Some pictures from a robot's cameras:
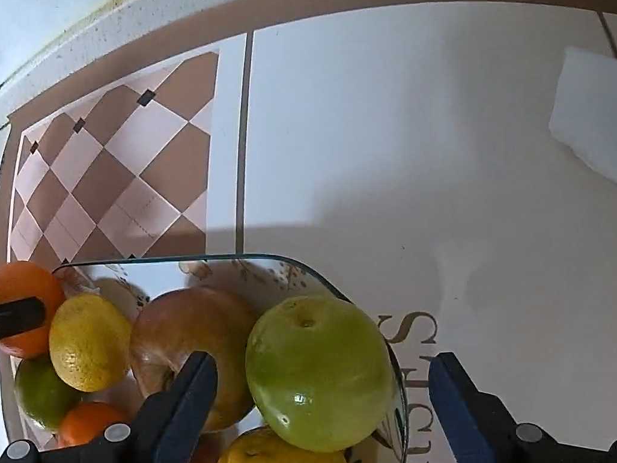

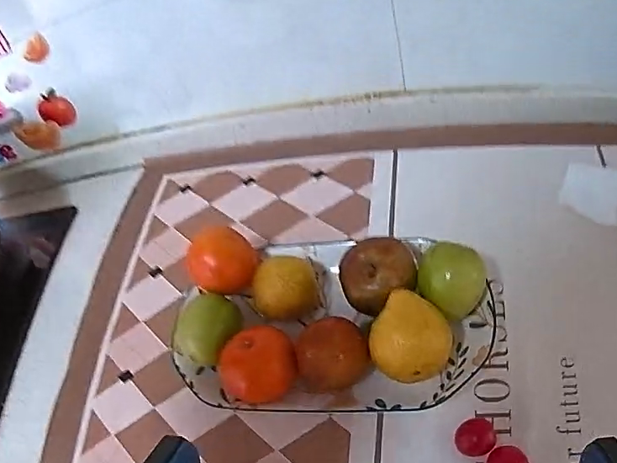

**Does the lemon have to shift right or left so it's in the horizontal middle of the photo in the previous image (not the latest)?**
Right.

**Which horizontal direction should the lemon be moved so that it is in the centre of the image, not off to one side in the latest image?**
Left.

